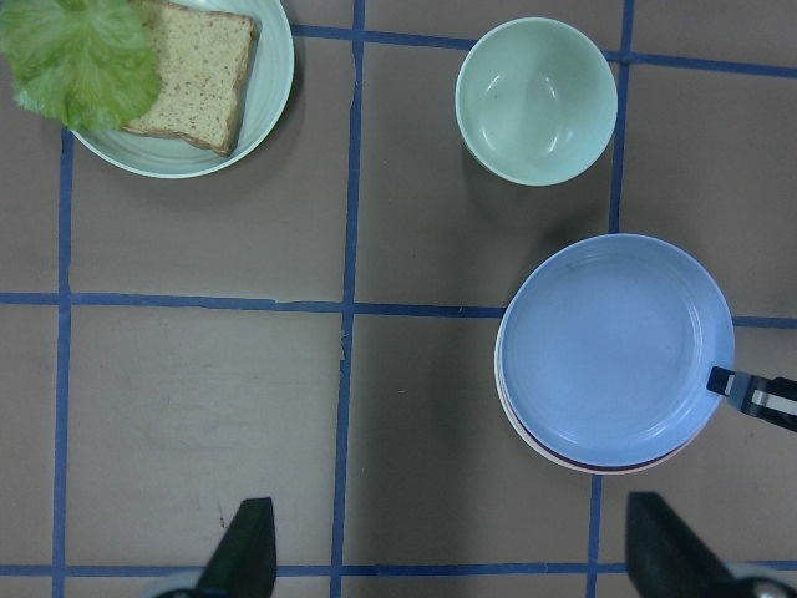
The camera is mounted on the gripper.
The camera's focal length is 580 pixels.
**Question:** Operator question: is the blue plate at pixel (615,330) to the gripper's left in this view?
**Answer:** Nope

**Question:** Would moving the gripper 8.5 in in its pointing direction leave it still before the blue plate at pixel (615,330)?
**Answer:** Yep

